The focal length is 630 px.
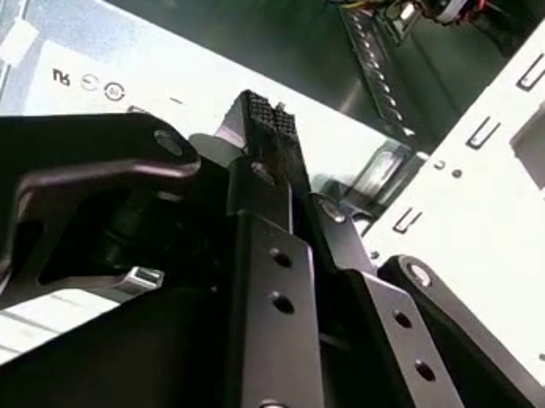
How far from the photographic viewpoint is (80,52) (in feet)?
0.63

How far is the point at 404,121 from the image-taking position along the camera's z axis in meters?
0.23

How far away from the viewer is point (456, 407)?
90 mm

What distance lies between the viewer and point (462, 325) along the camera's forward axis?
120 mm

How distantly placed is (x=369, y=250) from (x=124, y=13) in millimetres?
113

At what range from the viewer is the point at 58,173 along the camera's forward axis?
0.09 metres

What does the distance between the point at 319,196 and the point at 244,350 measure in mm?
68

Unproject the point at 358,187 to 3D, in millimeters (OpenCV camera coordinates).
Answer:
(30, -5, 224)

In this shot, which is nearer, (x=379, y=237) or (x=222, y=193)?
(x=222, y=193)

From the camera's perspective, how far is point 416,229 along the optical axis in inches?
8.65

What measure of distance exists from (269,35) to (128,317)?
0.17 metres

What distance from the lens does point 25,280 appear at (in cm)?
9.6

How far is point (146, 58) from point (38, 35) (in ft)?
0.11

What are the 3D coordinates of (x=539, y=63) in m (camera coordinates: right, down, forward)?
(0.075, -0.039, 0.186)

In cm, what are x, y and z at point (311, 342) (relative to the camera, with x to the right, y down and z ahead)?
(0.5, 1.9, 8.6)

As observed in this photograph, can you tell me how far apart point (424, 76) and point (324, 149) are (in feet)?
0.24

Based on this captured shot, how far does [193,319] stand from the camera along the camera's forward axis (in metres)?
0.09

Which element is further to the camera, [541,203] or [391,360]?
[541,203]

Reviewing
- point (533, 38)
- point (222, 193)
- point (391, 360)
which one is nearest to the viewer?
point (391, 360)

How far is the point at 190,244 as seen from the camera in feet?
0.40

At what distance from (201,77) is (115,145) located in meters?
0.10

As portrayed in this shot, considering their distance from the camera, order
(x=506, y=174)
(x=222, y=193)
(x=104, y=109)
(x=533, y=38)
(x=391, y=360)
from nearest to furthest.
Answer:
(x=391, y=360)
(x=222, y=193)
(x=533, y=38)
(x=104, y=109)
(x=506, y=174)

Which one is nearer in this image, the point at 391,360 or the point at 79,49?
the point at 391,360
